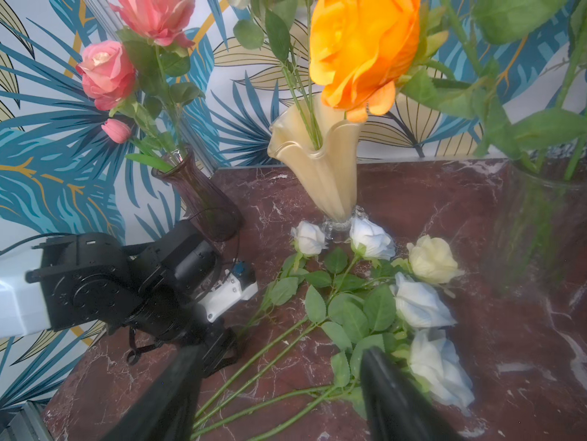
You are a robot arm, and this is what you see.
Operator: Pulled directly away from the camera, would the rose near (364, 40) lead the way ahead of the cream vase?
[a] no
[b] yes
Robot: a
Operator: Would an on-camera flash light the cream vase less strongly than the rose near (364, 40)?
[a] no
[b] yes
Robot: b
